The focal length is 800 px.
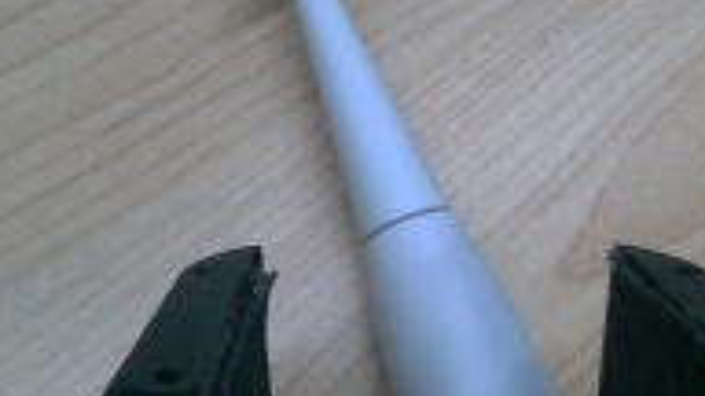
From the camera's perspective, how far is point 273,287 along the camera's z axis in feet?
0.46

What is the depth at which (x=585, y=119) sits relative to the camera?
6.17 inches

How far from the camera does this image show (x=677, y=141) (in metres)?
0.16

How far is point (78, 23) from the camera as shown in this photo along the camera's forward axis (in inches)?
6.23

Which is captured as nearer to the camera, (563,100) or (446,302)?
(446,302)

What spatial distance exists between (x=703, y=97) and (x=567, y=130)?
0.095 feet

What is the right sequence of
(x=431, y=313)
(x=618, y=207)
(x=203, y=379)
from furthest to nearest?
1. (x=618, y=207)
2. (x=431, y=313)
3. (x=203, y=379)

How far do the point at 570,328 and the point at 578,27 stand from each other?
0.06 meters

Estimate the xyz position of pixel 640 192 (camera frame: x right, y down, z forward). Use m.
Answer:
(0.055, -0.001, 0.152)

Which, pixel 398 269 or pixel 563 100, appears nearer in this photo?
pixel 398 269

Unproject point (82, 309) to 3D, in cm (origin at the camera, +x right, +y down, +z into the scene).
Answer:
(-4.7, 2.0, 13.9)

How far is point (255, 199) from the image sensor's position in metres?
0.15

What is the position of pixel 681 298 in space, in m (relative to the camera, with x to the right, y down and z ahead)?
(0.035, 0.011, 0.085)

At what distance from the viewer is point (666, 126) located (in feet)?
0.52

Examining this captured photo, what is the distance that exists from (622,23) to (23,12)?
0.12 meters

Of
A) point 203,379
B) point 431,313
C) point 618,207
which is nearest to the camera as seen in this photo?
point 203,379

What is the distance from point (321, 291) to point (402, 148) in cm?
2.9

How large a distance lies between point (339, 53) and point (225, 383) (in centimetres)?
8.0

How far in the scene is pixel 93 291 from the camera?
140mm

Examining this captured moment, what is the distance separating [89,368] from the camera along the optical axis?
13.5 centimetres

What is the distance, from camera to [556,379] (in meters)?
0.14

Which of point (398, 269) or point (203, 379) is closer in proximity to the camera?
point (203, 379)

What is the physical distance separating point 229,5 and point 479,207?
2.50 inches
